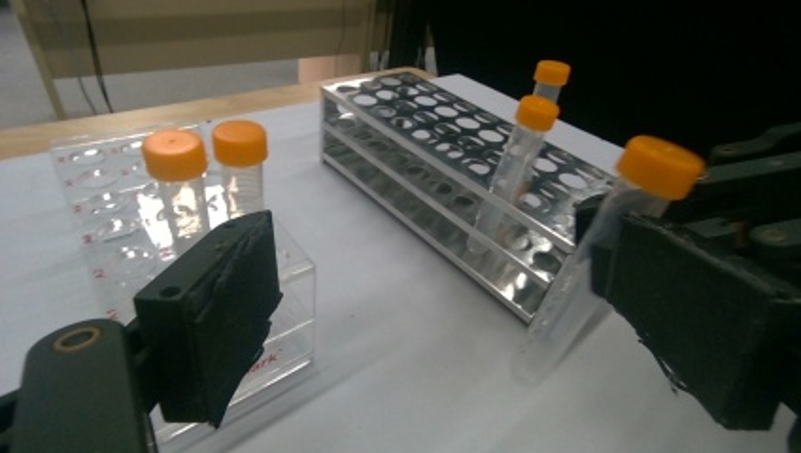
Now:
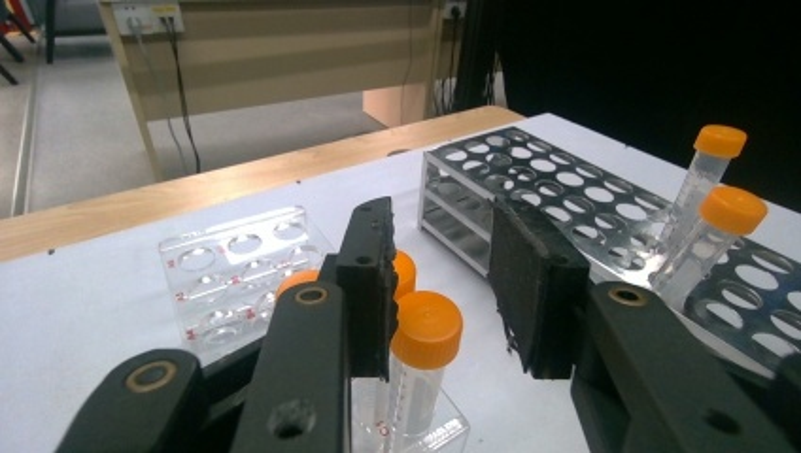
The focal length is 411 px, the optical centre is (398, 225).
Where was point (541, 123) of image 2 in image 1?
[450, 82]
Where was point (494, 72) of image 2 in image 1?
[425, 46]
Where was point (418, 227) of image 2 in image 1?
[320, 161]
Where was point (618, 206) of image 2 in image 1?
[481, 132]
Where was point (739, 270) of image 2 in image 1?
[561, 176]
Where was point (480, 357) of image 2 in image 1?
[362, 259]
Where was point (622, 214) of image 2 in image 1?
[483, 137]
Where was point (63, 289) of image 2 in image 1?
out of view
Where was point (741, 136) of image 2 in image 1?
[566, 68]
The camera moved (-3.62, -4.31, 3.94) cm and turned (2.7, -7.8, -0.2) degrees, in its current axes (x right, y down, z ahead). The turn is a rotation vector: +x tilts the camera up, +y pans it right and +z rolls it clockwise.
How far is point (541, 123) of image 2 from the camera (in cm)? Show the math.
Match in image 1: (450, 82)
Lens distortion: small
Without the rotation = (450, 82) rotated by (-2.7, 7.8, 0.2) degrees = (507, 100)
Parallax in x = 507 - 541 = -34 px
Pixels from centre = 507 - 398 = 109 px
Depth = (focal length × move right - pixels from centre × move ahead) / parallax = (411 × (-3.62) - 109 × 3.94) / (-34) = (-1487.82 - 429.46) / (-34) = -1917.28 / (-34) = 56.4 cm
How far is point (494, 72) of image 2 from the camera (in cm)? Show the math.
Match in image 1: (425, 46)
Lens distortion: small
Without the rotation = (425, 46) rotated by (-2.7, 7.8, 0.2) degrees = (482, 66)
Parallax in x = 482 - 494 = -12 px
Pixels from centre = 482 - 398 = 84 px
Depth = (focal length × move right - pixels from centre × move ahead) / parallax = (411 × (-3.62) - 84 × 3.94) / (-12) = (-1487.82 - 330.96) / (-12) = -1818.78 / (-12) = 151.6 cm
